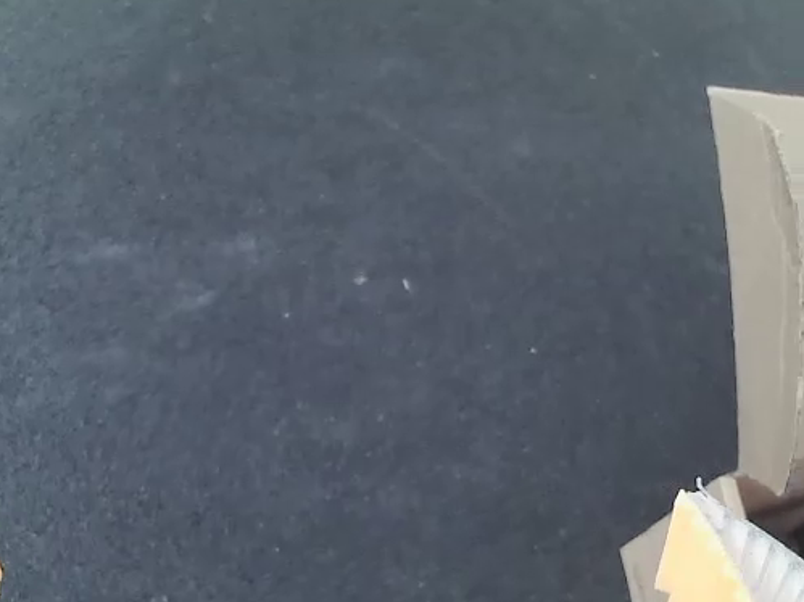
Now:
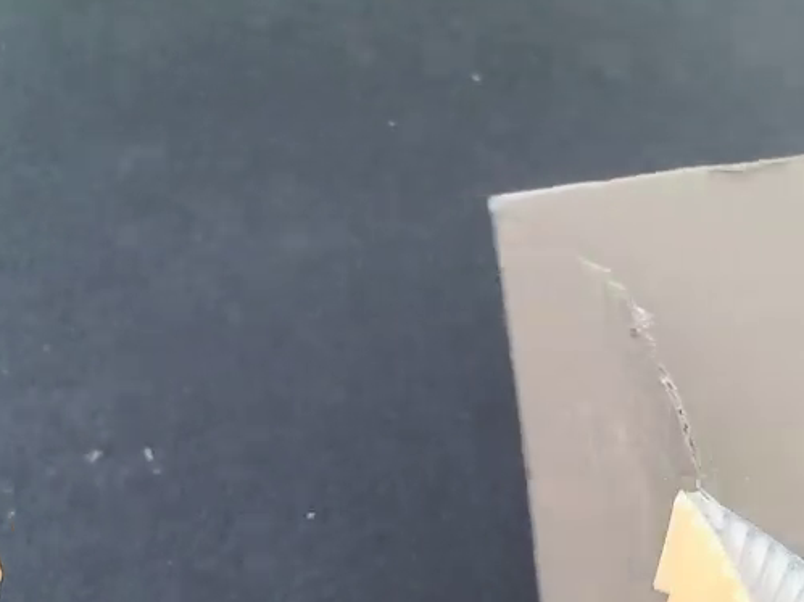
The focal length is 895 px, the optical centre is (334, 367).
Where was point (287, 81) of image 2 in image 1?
[516, 30]
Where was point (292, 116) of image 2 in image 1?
[521, 57]
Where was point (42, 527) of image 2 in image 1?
[314, 328]
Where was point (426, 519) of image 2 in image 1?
[619, 364]
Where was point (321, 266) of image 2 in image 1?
[545, 168]
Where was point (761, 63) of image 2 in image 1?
out of view
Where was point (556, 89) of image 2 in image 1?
[722, 71]
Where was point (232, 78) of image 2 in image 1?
[472, 20]
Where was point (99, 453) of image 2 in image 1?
[365, 278]
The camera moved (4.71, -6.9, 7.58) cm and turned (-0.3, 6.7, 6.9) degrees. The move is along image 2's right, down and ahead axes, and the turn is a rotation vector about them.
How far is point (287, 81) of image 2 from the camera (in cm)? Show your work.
Match in image 1: (516, 30)
Lens distortion: too large to triangulate
Depth ≈ 40.1 cm
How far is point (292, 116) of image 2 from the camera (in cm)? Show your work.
Match in image 1: (521, 57)
Lens distortion: too large to triangulate
Depth ≈ 39.0 cm
